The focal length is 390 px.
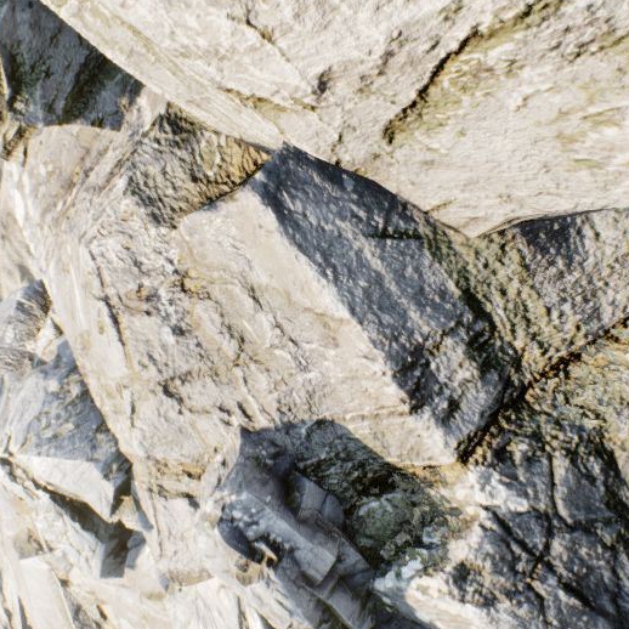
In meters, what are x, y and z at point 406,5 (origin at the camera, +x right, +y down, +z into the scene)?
(0.72, -2.46, 2.94)

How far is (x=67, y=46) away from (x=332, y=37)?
586cm

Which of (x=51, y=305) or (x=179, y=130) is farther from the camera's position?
(x=51, y=305)

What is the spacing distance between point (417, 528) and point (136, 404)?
247 inches

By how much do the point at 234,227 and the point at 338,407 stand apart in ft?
11.6

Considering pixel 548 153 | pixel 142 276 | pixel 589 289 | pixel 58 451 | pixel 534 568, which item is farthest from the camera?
pixel 58 451

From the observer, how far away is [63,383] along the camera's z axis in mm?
10925

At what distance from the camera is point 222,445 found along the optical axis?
8260 millimetres

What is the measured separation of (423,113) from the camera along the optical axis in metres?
4.16

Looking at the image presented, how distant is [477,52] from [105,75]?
6939 mm

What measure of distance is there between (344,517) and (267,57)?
7750 mm

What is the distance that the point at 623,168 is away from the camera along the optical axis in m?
3.54

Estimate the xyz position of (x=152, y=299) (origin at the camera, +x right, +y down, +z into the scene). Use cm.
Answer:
(-333, -33, 786)

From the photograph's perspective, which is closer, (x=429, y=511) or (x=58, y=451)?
(x=429, y=511)

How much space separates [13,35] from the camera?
19.7 ft

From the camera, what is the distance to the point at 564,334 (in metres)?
5.75

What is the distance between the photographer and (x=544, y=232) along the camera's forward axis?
17.8 feet

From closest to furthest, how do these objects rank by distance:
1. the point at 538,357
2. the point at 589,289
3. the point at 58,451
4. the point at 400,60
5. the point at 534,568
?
1. the point at 400,60
2. the point at 589,289
3. the point at 538,357
4. the point at 534,568
5. the point at 58,451

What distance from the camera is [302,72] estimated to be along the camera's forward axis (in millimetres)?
4002

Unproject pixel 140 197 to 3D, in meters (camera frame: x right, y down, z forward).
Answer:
(-3.36, -2.27, 7.24)

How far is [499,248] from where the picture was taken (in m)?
5.62

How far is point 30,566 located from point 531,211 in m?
18.8

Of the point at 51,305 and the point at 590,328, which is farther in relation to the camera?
the point at 51,305
